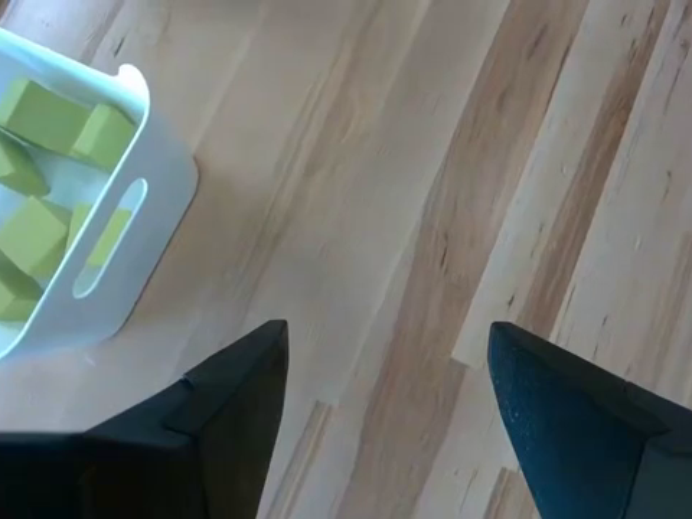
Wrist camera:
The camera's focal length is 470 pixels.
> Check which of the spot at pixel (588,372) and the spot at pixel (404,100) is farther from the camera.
the spot at pixel (404,100)
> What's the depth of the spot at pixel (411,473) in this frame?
approximately 23.7 cm
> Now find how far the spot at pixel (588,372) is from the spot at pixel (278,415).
approximately 6.0 cm
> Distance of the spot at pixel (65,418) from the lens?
approximately 25.2 cm
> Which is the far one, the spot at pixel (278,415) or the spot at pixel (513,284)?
the spot at pixel (513,284)
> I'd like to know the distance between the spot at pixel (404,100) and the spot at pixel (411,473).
approximately 20.6 cm
